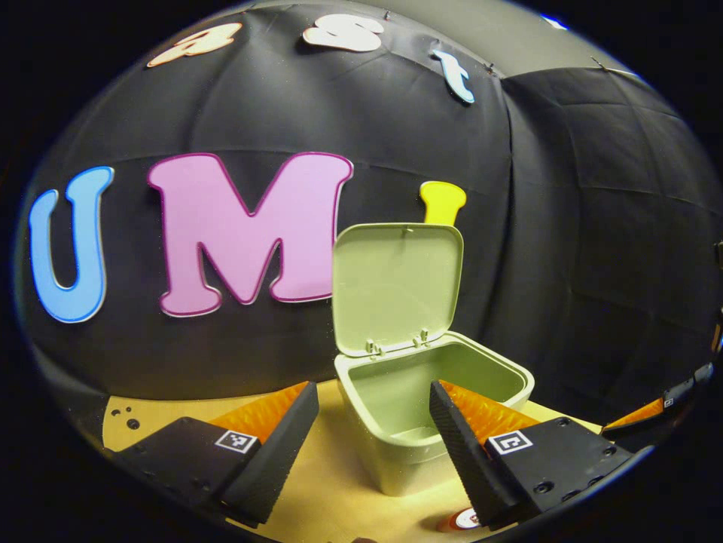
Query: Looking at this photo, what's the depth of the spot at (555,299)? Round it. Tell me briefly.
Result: The depth at the spot at (555,299) is 0.63m.
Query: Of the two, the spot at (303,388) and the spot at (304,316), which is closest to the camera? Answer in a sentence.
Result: Checking the spot at (303,388) against the spot at (304,316), the one with less depth is the spot at (303,388).
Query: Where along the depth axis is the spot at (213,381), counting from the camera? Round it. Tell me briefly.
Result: The spot at (213,381) appears at a camera distance of 0.40m.
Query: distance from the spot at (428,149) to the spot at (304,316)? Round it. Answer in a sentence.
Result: From the spot at (428,149) to the spot at (304,316) it is 0.49m.
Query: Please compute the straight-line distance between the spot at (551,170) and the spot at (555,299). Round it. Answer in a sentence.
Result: The Euclidean distance from the spot at (551,170) to the spot at (555,299) measures 0.51m.
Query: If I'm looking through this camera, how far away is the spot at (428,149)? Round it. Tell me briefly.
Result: The spot at (428,149) lies at roughly 0.47m from the camera.
